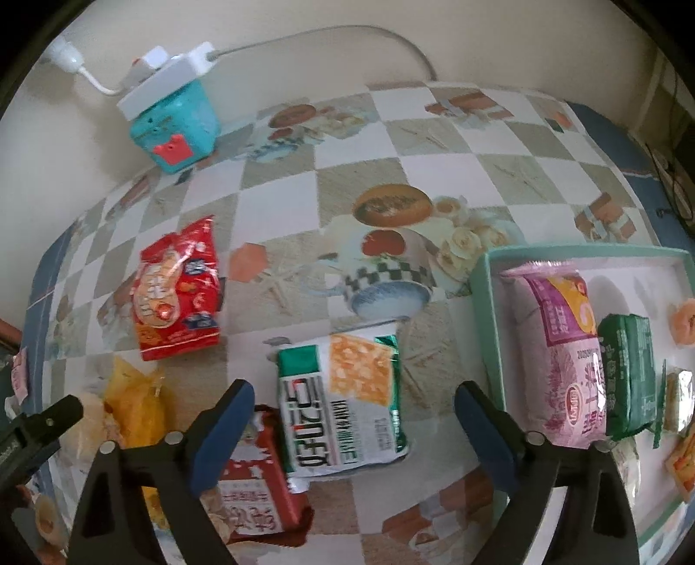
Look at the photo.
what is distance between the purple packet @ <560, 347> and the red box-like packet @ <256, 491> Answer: About 15.0 centimeters apart.
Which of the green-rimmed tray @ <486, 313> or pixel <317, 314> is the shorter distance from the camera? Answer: The green-rimmed tray @ <486, 313>, by the look of it.
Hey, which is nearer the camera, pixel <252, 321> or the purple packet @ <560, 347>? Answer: The closer one is the purple packet @ <560, 347>.
